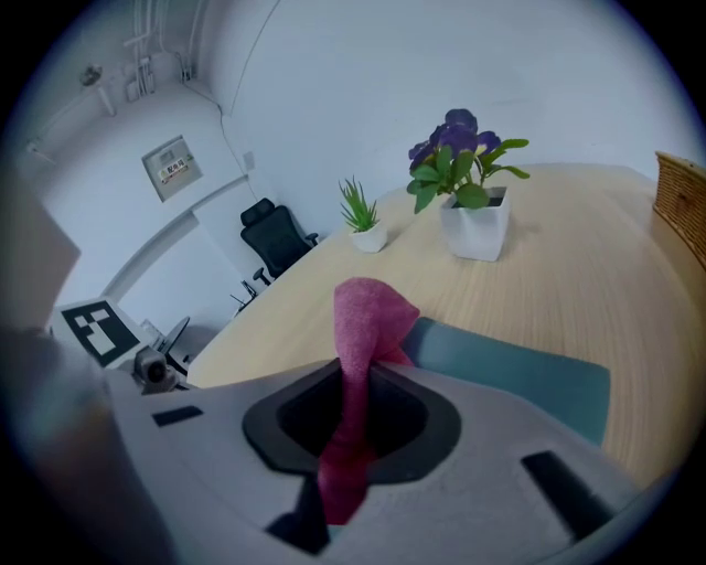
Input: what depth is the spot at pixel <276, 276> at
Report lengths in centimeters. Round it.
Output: Approx. 154 centimeters
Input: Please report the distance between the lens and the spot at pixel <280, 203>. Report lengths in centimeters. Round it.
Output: Approx. 155 centimeters
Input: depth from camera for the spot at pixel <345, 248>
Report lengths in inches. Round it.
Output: Approx. 15 inches
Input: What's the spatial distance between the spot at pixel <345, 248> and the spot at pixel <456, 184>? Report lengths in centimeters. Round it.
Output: Approx. 28 centimeters
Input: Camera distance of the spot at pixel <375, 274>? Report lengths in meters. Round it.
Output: Approx. 0.25 meters
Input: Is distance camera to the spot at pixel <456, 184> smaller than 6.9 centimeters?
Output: No
